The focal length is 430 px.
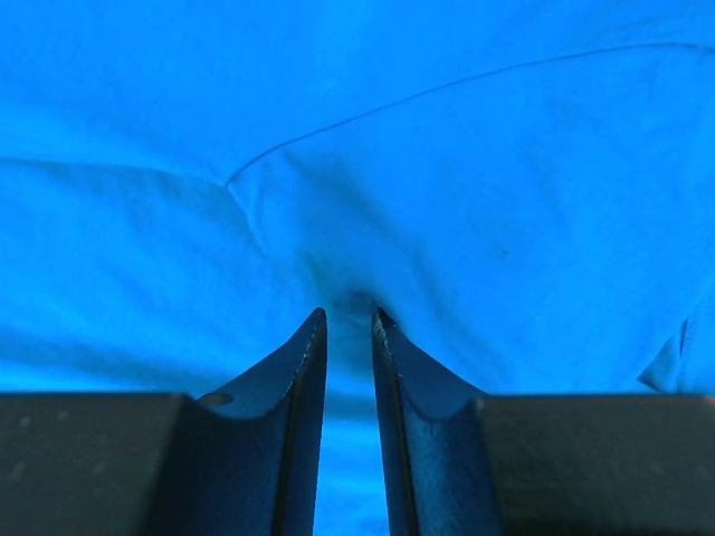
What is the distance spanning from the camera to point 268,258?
14.3 centimetres

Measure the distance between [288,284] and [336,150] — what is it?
47mm

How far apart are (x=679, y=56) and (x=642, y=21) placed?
0.060 feet

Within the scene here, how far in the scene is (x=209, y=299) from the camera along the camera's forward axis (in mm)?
145

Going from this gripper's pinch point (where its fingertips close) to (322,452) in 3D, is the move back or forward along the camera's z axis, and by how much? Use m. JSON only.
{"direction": "forward", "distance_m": 0.023}

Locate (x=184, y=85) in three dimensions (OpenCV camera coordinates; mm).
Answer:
(-48, -52, 124)

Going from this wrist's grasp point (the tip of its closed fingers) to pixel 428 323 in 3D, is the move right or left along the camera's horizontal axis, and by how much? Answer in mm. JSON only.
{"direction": "right", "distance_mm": 29}

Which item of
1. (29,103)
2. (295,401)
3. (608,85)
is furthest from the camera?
(608,85)

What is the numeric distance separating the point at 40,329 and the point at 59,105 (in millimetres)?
72

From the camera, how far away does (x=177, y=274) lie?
141 millimetres

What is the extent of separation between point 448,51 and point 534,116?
3.6 cm

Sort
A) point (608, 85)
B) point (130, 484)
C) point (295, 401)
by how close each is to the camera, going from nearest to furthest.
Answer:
point (130, 484)
point (295, 401)
point (608, 85)

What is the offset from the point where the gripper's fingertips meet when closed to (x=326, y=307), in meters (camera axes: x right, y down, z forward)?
(-0.008, -0.006, 0.004)

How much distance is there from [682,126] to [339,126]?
0.120m

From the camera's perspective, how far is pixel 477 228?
14.9 cm

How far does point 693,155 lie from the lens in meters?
0.152

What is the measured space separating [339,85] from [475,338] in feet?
0.332

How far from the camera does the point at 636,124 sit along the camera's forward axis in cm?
14.6

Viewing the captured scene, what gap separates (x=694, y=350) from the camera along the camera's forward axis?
185 mm

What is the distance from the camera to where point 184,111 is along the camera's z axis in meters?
0.126

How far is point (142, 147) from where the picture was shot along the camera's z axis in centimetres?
12.8

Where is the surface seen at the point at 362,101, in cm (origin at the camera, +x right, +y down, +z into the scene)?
(0.3, -5.1, 13.2)

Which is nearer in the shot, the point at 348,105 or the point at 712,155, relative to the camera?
the point at 348,105

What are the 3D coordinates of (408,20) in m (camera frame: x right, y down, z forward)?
(0.017, -0.073, 0.127)

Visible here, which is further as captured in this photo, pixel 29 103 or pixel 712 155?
pixel 712 155

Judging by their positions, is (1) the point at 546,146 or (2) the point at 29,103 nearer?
(2) the point at 29,103

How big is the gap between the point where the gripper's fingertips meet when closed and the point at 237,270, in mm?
42
